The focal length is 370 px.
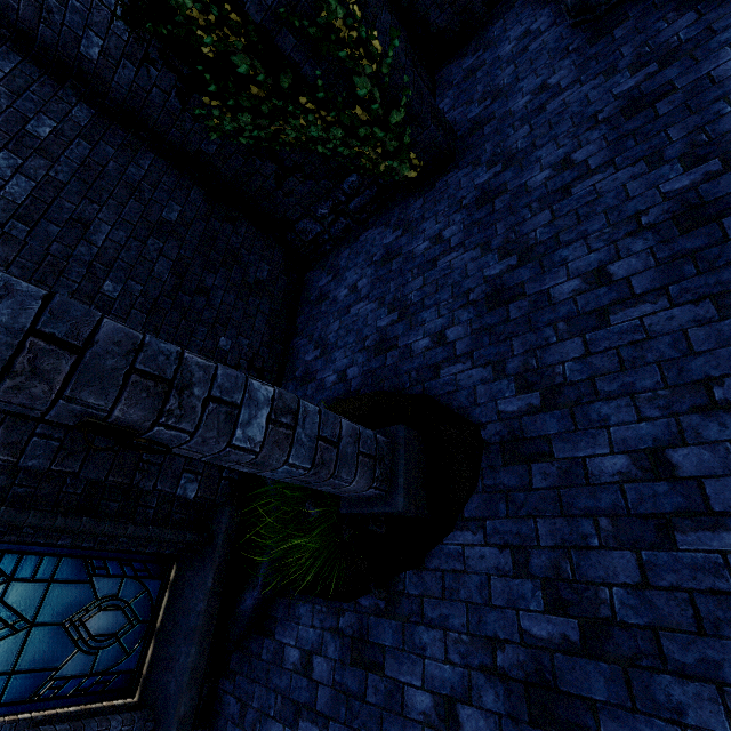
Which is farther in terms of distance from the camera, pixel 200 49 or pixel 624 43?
pixel 200 49

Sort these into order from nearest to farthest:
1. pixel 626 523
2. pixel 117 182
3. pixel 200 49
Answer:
pixel 626 523 < pixel 200 49 < pixel 117 182

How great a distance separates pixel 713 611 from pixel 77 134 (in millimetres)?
7390

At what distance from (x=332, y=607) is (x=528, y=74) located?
6582 millimetres

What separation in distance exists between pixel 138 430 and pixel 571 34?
6206mm

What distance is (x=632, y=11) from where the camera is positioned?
3.88 metres

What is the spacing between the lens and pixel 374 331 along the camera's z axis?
4.74 m

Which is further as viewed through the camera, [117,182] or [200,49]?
[117,182]

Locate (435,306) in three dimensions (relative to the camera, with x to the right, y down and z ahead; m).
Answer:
(0.79, -0.66, 4.13)

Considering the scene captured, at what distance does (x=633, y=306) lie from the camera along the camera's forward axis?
267 cm

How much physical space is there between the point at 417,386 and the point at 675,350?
209 cm

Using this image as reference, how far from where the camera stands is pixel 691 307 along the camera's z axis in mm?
2420

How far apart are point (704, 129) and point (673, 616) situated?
3.44 metres

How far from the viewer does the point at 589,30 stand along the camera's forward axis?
4.22 metres

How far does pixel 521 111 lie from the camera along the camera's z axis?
14.7ft

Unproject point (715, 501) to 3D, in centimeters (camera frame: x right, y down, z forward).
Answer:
(190, 74, 198)

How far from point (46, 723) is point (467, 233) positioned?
632 centimetres

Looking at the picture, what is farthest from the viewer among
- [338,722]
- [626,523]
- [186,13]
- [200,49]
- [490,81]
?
[490,81]

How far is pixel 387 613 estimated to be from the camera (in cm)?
303

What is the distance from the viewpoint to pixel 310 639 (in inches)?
136

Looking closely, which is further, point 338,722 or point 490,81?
point 490,81

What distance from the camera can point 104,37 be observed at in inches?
172

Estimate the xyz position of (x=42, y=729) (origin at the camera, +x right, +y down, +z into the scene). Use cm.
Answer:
(-274, 309, 310)
